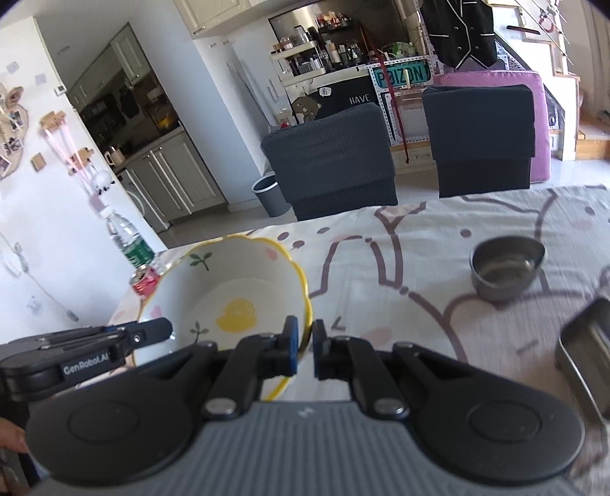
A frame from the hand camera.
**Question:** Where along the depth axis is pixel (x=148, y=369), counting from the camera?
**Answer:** 2.7 in

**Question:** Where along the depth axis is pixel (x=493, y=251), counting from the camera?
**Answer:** 12.6 in

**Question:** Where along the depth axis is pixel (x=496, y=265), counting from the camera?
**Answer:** 12.7 in

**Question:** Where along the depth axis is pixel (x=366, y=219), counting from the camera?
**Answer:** 20.0 in

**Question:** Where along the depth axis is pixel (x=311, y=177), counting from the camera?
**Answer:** 35.5 in

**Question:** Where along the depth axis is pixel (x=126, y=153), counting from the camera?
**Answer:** 97.0 in

